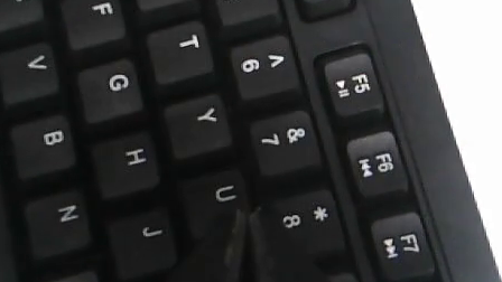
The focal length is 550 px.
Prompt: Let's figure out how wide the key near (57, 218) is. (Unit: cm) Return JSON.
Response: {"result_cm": 1.5}

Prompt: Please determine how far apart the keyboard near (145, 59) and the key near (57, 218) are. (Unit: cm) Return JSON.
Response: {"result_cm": 4.3}

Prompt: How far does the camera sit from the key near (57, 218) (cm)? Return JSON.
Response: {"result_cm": 13.1}

